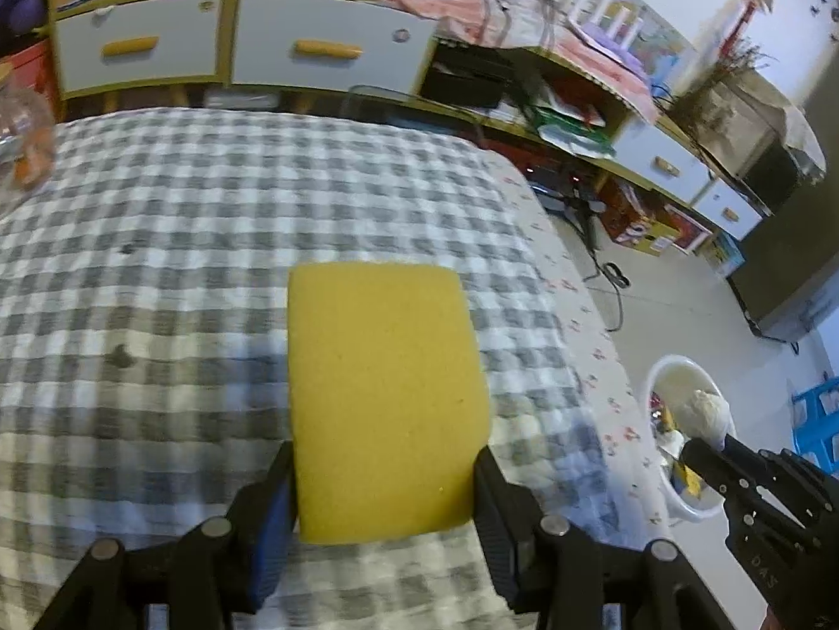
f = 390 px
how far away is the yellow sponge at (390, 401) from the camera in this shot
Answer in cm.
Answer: 10.7 centimeters
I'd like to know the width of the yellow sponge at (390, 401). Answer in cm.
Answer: 5.8 centimeters
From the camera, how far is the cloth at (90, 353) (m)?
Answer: 0.182 meters
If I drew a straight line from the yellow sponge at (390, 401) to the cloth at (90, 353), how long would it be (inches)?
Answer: 7.4 inches
